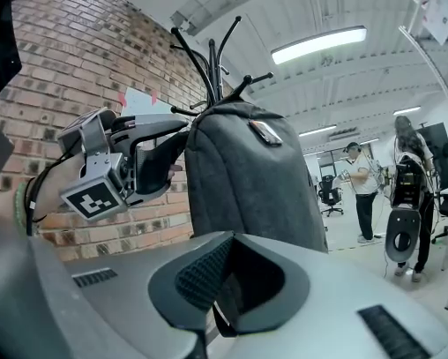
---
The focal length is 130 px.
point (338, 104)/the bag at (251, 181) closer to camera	the bag at (251, 181)
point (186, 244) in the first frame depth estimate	3.5 inches
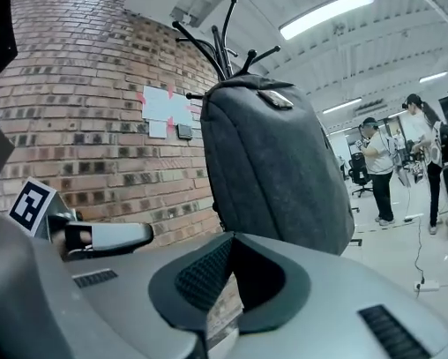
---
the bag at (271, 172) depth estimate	6.0 inches
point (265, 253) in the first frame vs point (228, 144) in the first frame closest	point (265, 253) in the first frame
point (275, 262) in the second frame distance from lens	2.6 inches
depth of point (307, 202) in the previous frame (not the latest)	7.2 inches
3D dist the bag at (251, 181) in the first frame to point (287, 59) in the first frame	69.0 inches
